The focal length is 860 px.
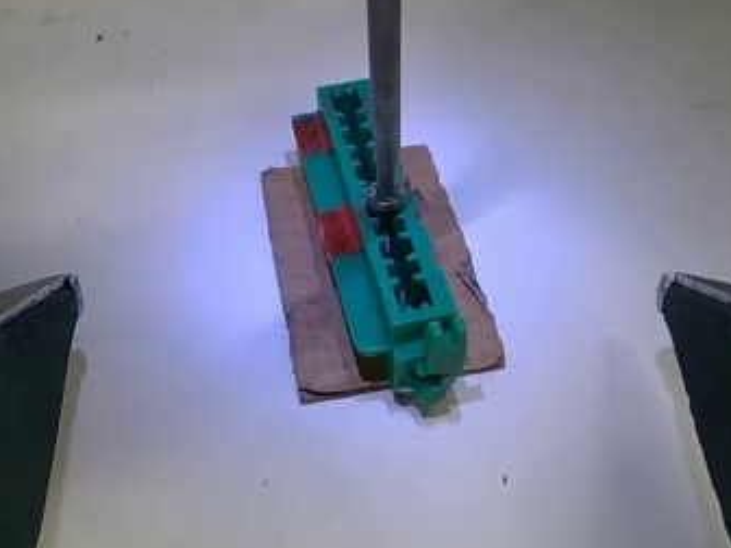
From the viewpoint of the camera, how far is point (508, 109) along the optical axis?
0.136m

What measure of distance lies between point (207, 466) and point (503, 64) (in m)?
0.082

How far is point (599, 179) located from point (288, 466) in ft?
0.202

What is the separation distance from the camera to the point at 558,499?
0.326ft

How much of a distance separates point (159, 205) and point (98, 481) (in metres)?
0.044

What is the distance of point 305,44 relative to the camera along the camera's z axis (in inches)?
5.89

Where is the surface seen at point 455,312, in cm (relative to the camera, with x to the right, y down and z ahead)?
(1.1, 0.4, 10.2)

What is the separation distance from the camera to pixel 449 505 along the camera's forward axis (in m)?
0.099

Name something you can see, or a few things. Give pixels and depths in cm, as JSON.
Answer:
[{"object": "glossy green plastic block", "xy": [388, 248], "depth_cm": 11.1}]

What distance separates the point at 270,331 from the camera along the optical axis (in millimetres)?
114

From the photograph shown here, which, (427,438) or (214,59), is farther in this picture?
(214,59)

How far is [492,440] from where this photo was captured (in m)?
0.104

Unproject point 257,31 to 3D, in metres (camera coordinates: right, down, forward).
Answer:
(-0.019, -0.044, 0.153)

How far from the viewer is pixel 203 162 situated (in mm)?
133

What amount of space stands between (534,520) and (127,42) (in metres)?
0.109

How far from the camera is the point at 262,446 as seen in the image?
10.4 cm
